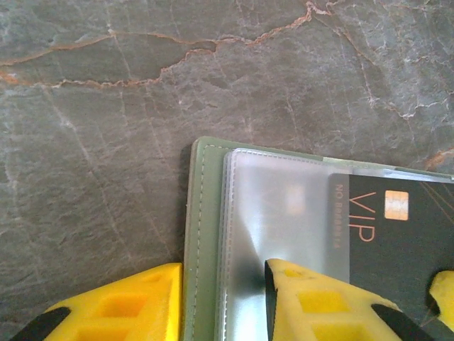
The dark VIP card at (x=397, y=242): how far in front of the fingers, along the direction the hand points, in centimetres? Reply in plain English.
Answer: Along the tool axis, the dark VIP card at (x=397, y=242) sits beyond the tool tip by 3.2 cm.
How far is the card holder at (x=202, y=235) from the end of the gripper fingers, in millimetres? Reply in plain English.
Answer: Distance from the claw tips to the card holder at (x=202, y=235) is estimated at 16 mm.
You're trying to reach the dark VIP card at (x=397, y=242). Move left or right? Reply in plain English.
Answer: The lateral correction needed for the dark VIP card at (x=397, y=242) is to the right.
